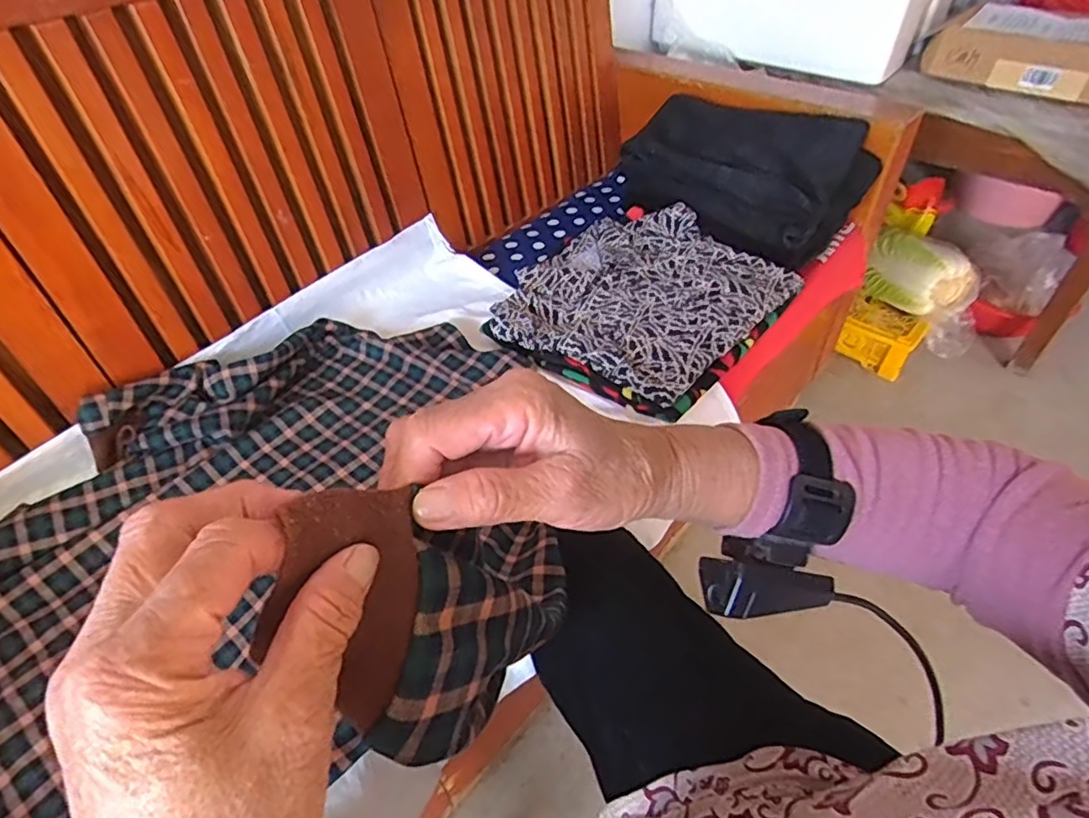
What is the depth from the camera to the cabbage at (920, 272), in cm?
128.8
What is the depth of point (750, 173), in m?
0.908
